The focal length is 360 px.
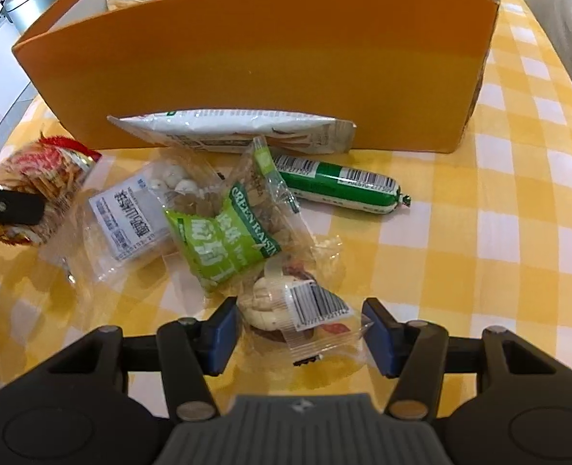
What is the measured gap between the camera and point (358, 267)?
189mm

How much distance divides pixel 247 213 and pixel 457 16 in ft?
0.441

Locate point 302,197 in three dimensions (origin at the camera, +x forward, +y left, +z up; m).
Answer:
(0.208, -0.010, 0.020)

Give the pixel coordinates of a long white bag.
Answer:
(232,129)

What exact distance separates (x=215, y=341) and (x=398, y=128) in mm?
164

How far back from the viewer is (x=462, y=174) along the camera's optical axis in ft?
0.668

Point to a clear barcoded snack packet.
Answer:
(299, 306)

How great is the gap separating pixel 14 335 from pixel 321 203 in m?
0.232

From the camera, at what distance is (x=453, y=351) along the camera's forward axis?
86mm

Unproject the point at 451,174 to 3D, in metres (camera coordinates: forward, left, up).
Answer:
(0.205, -0.102, 0.035)

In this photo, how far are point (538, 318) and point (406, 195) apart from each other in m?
0.103

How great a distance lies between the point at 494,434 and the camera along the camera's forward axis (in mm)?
46

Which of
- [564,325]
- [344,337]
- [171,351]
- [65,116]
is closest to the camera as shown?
[171,351]

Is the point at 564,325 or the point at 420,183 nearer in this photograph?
the point at 564,325

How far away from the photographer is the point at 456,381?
151 millimetres

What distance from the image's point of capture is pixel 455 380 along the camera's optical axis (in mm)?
151

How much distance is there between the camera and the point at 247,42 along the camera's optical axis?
16.3cm

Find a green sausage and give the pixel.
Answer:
[338,187]

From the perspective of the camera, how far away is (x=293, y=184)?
0.654ft

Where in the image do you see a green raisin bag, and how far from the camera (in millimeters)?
[222, 243], 161 millimeters

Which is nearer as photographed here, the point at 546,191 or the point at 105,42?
the point at 105,42
